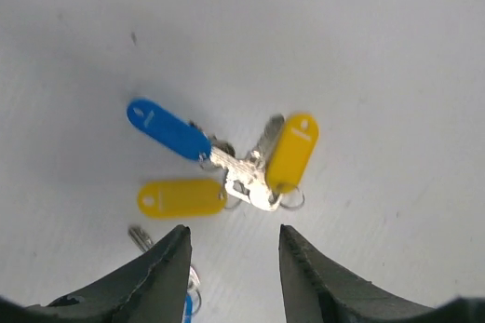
**Question:** After a horizontal flip of the image, would the yellow-tagged key at <298, 138> sit on the left side of the blue-tagged key at <147, 116>?
**Answer:** Yes

**Question:** Is the blue-tagged key at <147, 116> farther from the left or right edge of the photo?
**Answer:** Right

